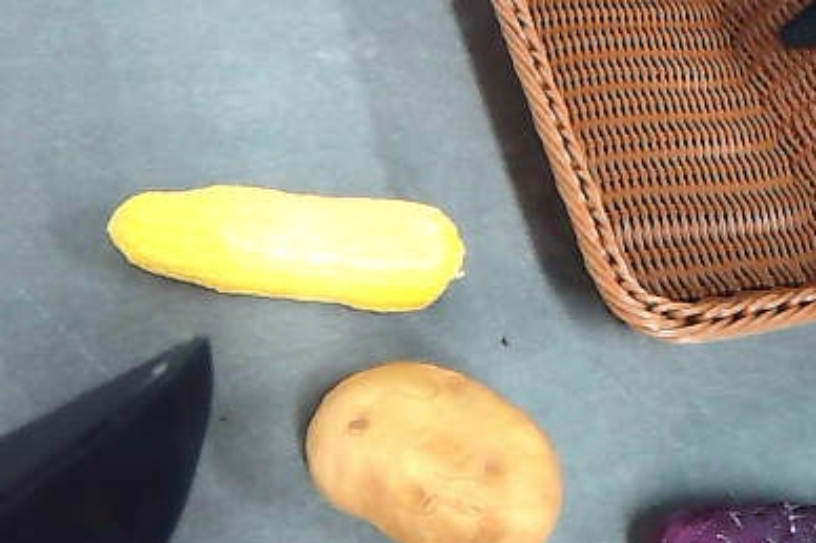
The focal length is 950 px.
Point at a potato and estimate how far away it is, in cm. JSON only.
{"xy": [417, 447], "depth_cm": 32.2}
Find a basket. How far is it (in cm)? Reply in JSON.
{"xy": [747, 184], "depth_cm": 50.5}
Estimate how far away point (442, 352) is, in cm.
40.7
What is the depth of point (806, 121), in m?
0.520
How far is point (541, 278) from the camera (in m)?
0.443
